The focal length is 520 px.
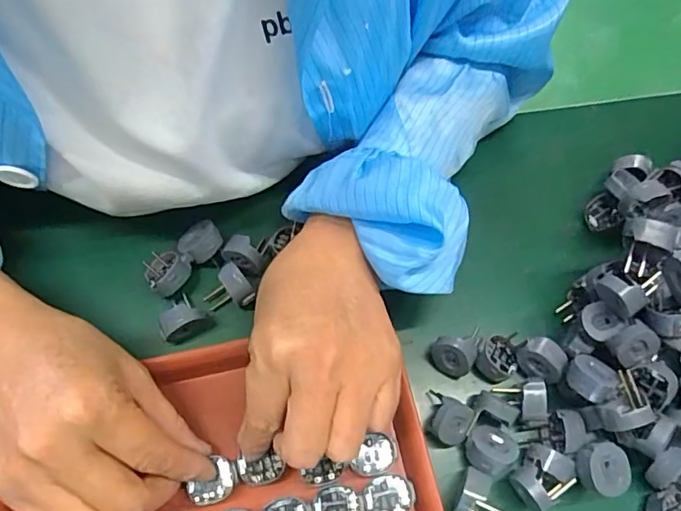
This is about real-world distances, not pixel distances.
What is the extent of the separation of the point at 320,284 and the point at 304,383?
0.179 ft

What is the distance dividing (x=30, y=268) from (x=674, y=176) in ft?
1.410

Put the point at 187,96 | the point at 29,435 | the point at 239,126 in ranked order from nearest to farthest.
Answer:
the point at 29,435 → the point at 187,96 → the point at 239,126

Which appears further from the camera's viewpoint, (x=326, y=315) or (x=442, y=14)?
(x=442, y=14)

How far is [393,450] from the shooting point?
0.302 m

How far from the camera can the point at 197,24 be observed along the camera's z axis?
25.4 centimetres

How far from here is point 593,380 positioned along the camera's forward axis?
0.937 feet

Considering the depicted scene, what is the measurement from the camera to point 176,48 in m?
0.261

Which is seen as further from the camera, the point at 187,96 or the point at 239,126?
the point at 239,126

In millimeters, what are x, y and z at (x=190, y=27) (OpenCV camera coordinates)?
(-70, -106, 255)

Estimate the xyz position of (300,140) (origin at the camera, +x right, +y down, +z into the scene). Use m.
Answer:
(-0.024, -0.070, 0.328)

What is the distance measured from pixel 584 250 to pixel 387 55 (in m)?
0.197

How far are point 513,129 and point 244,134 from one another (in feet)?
0.739

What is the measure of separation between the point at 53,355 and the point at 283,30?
0.197m

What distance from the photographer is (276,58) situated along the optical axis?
0.286m

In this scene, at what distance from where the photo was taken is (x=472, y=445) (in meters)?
0.300

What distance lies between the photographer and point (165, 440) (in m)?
0.266

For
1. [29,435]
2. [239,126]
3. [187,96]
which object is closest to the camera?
[29,435]

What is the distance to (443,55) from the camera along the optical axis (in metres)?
0.342

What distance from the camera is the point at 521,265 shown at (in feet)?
1.232

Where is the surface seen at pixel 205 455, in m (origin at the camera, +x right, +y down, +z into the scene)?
(-0.075, 0.112, 0.288)

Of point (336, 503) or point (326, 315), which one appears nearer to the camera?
point (326, 315)

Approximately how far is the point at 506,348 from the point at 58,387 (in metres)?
0.252
